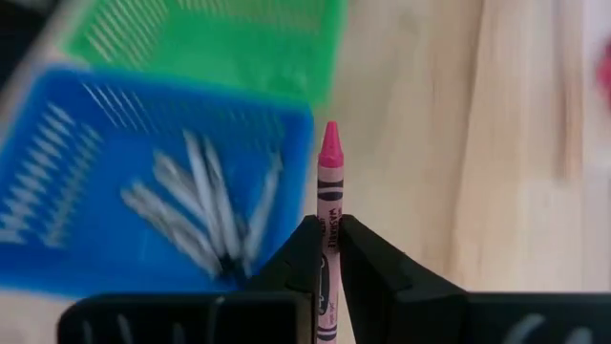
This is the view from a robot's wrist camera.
How much distance separates the camera from the spot at <497, 178> (m)?
Answer: Approx. 0.229 metres.
Looking at this photo, would you say the spot at <239, 158> is nearer to the camera than the spot at <522, 69>? Return a boolean.
Answer: True
Can you tell how far the spot at <489, 208> is from the camera (m)?
Answer: Approx. 0.221 metres.
i need the depth for the spot at <579, 221>
Measure in m.
Answer: Approx. 0.223 metres.
At what distance from the camera does the spot at <30, 144> appear (m)?
Answer: Approx. 0.161 metres.
Say the depth of the spot at <40, 253>. Measure in m.
Answer: Approx. 0.167 metres.
How far apart are the spot at <497, 178> and the spot at <522, 69> in real space, point to point (m)?
Answer: Approx. 0.106 metres.
